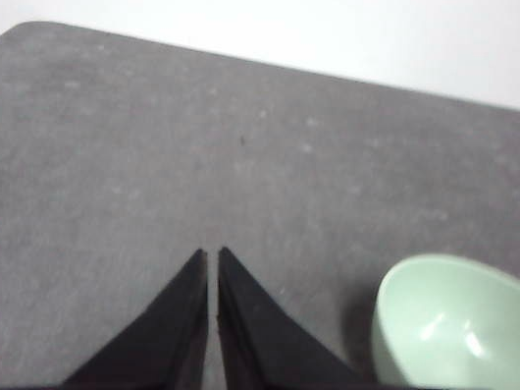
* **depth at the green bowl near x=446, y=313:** 30.3 cm
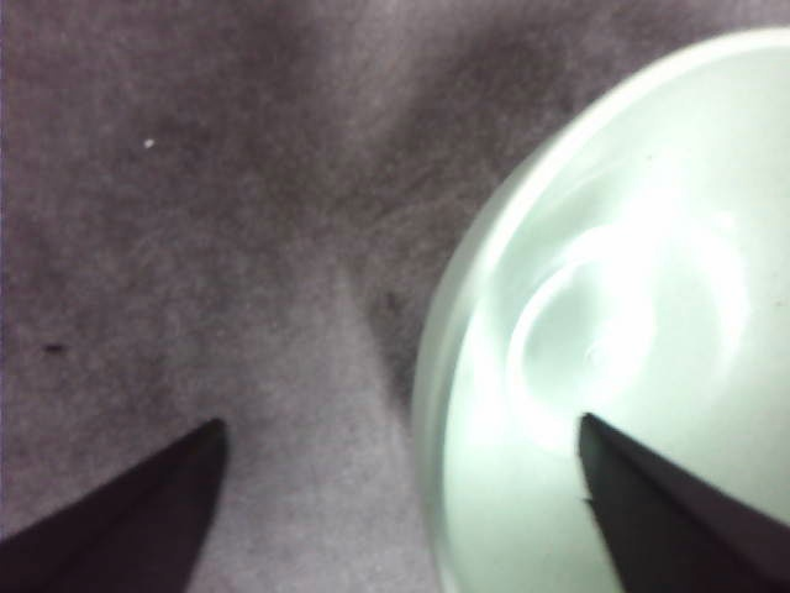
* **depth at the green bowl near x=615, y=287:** 14.6 cm
